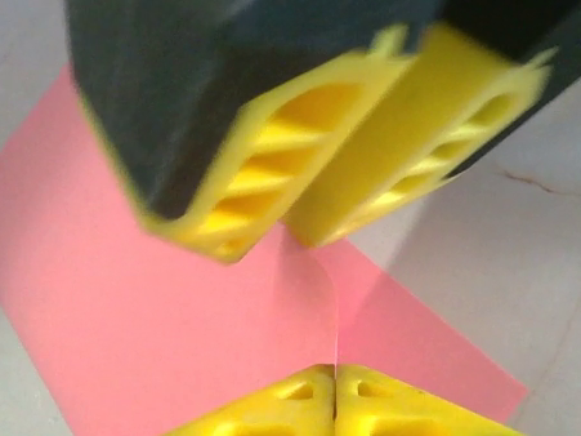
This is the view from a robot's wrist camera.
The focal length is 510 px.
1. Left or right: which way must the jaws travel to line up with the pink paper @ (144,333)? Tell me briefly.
Left!
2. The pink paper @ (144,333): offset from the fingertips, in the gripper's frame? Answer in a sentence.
You'd move 61 millimetres to the left, 36 millimetres down and 58 millimetres forward.
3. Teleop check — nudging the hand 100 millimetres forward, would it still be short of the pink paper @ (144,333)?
No.
